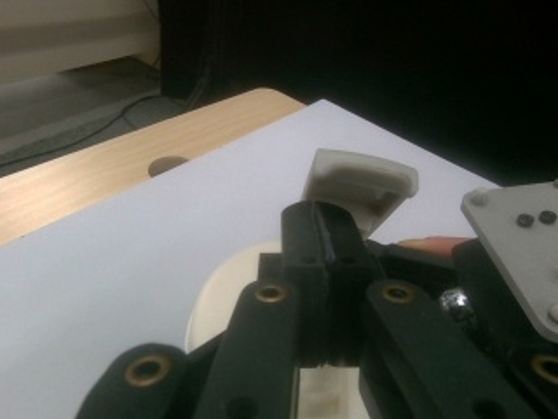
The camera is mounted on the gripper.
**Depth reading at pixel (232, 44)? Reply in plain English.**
Pixel (232, 44) sits 47.9 in from the camera.

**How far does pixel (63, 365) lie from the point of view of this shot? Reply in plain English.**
In camera coordinates, pixel (63, 365) has a depth of 8.4 in.

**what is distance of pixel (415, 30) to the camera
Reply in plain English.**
In this image, the depth of pixel (415, 30) is roughly 25.2 in.

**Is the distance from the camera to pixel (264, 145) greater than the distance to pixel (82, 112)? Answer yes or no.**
No

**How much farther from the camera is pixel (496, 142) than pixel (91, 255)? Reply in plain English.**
In this image, pixel (496, 142) is behind pixel (91, 255) by roughly 12.4 in.

